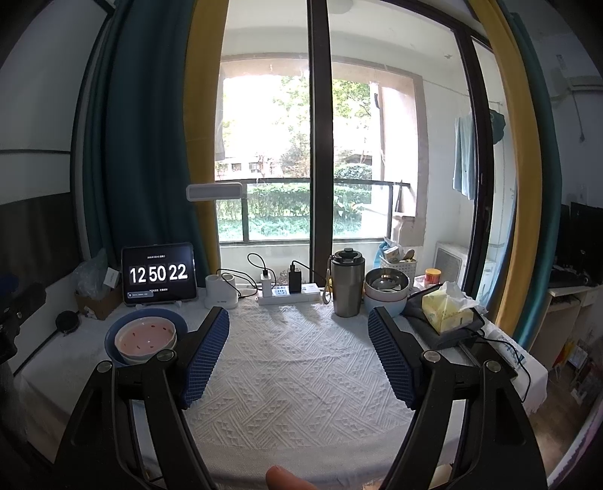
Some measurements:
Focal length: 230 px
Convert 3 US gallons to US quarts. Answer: 12 quarts
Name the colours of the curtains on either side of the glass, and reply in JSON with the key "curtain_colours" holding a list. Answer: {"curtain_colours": ["teal", "yellow"]}
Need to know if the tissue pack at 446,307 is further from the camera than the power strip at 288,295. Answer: Nope
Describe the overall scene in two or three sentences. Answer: A table covered with a white patterned cloth stands in front of a large glass window or door with curtains on either side. Household items are arranged along its edges, and the middle of the cloth is clear. Two black gripper arms with ridged pads reach in from the bottom of the view, and greenery is visible outside.
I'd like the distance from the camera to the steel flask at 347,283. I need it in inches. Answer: 22.0
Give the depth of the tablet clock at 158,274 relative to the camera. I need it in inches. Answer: 24.1
